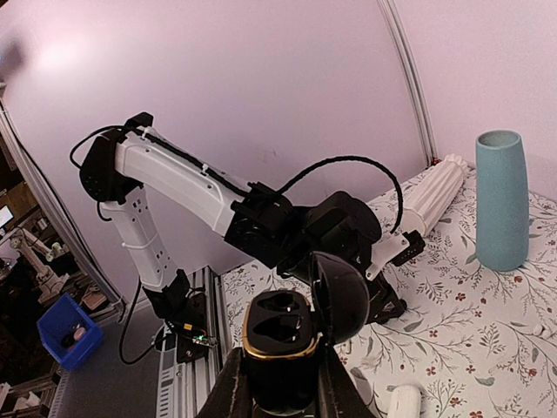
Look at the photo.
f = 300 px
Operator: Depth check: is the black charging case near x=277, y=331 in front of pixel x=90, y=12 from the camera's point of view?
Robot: yes
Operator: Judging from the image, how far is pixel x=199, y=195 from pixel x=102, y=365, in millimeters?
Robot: Looks like 574 millimeters.
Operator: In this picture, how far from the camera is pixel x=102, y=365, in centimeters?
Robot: The depth is 56.8 centimeters.
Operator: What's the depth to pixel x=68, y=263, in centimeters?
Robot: Roughly 113.0 centimeters.
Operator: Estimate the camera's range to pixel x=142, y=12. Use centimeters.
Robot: About 52.8 centimeters from the camera.
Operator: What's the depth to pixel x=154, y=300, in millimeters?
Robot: I'd estimate 508 millimeters.
